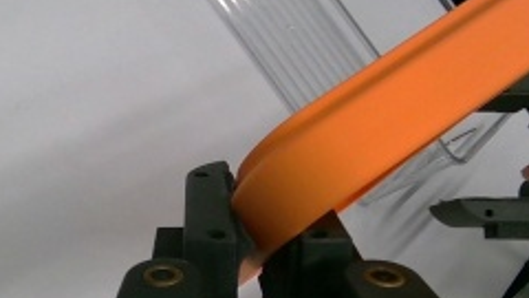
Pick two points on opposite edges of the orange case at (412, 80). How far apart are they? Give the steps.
Actual size ≈ 1.7 cm
Opposite edges: (393, 51), (444, 128)
Size in the image = √((444 - 393)² + (128 - 51)²) = 92 px
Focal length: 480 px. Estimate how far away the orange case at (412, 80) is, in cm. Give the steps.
Depth = focal length · actual size / size in the image = 480 · 1.7 / 92 = 8.9 cm
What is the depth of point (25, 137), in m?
0.230
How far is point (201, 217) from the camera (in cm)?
8.9
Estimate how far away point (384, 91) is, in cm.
8.1
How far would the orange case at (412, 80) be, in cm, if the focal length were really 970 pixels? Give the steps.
Depth = focal length · actual size / size in the image = 970 · 1.7 / 92 = 17.9 cm
